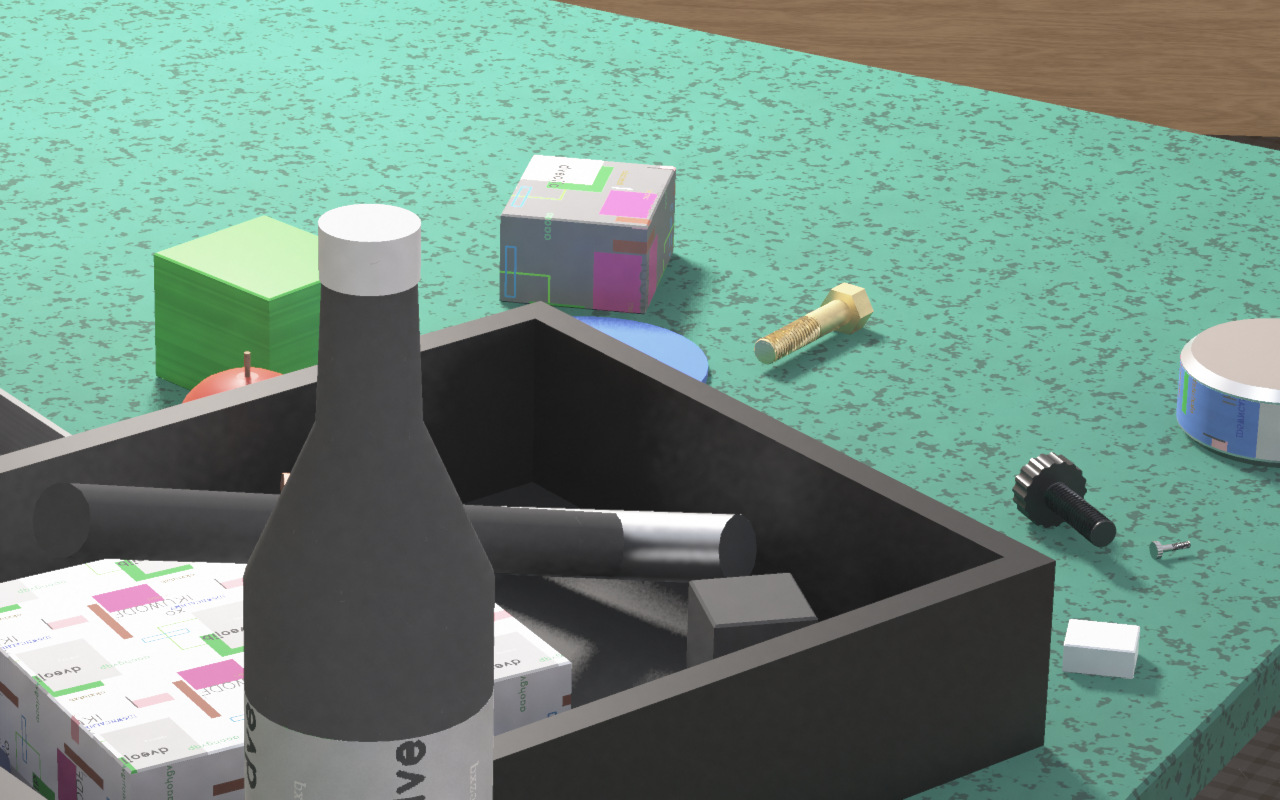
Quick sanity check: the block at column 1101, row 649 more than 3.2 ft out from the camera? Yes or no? Yes.
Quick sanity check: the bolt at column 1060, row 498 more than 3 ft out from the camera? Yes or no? Yes.
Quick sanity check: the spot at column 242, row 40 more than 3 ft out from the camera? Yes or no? Yes.
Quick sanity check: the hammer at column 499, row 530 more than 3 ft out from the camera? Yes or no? Yes.
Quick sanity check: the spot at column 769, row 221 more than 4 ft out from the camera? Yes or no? Yes.
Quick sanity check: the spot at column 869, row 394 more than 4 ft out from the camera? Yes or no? Yes.
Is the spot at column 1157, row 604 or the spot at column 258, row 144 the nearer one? The spot at column 1157, row 604.
